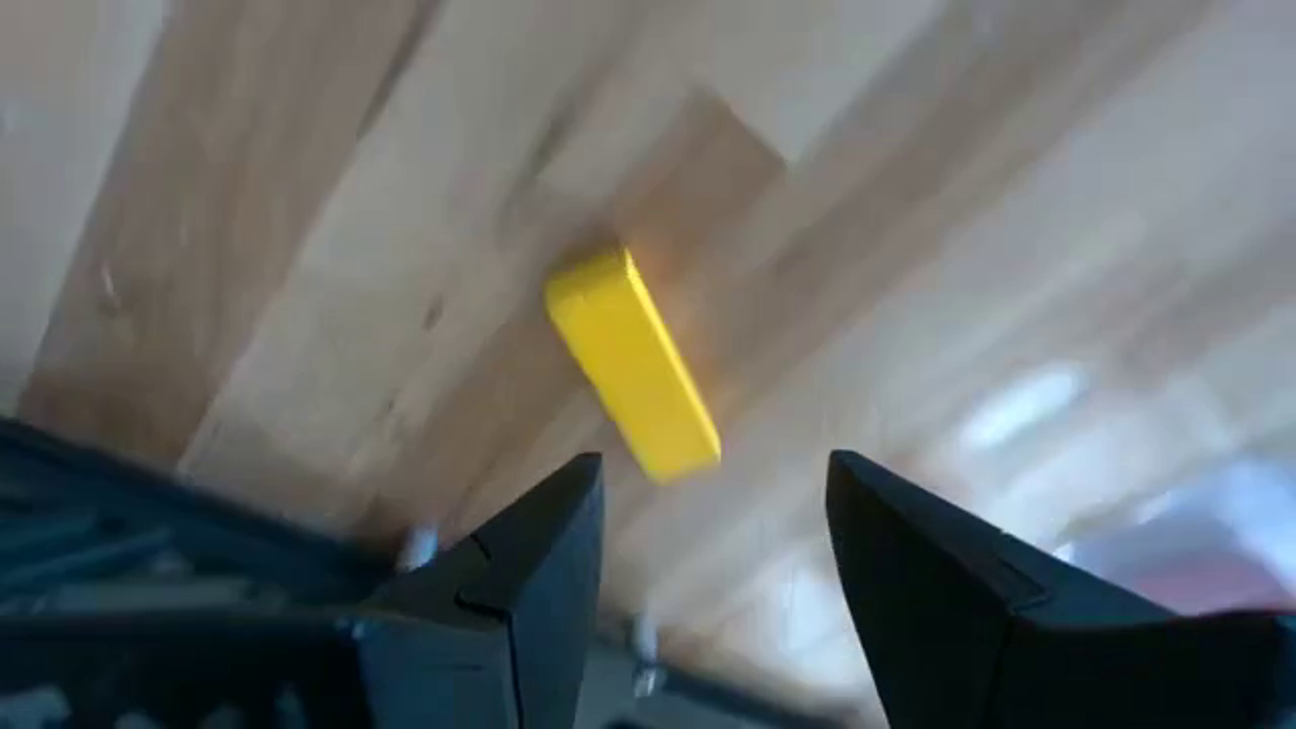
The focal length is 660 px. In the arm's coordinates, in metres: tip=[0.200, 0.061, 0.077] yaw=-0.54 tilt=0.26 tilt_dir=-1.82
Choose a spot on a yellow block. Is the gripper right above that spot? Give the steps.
Yellow block: at (604, 314)
Spot straight below the gripper: (673, 246)
Error right in the image: about -0.020 m
Error up in the image: about -0.012 m
Image right, in the arm's axes = (cos(yaw), sin(yaw)) = (cos(-0.54), sin(-0.54)) = (0.858, -0.514)
Image up, in the arm's axes = (-sin(yaw), cos(yaw)) = (0.514, 0.858)
Move = error right * image right + error up * image up = -0.020 * (0.858, -0.514) + (-0.012) * (0.514, 0.858) = (-0.023, 0.000) m
Target = tip + move = (0.200, 0.061) + (-0.023, 0.000) = (0.177, 0.061) m
Distance to move = sqrt((-0.023)^2 + 0.000^2) = 0.023 m
Lined up (within 0.02 m)? 0.023 >= 0.02, so no
